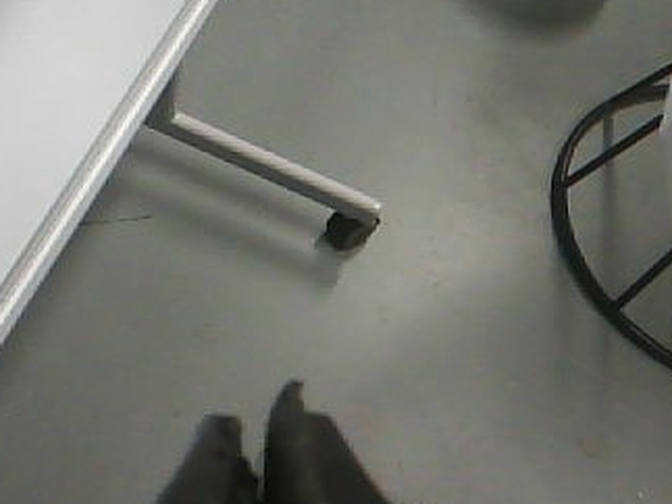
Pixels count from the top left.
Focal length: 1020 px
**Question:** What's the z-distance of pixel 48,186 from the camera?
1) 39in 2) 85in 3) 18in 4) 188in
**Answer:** 3) 18in

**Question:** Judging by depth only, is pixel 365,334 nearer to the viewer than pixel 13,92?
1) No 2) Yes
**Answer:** 1) No

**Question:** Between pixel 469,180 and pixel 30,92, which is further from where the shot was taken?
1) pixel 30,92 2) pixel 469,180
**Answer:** 2) pixel 469,180

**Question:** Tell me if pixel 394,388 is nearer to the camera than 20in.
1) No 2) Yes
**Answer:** 1) No

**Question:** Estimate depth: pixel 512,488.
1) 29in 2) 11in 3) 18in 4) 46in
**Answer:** 4) 46in

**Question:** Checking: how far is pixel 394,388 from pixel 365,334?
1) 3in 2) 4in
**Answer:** 1) 3in

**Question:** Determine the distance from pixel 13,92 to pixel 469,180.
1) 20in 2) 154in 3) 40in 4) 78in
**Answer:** 3) 40in

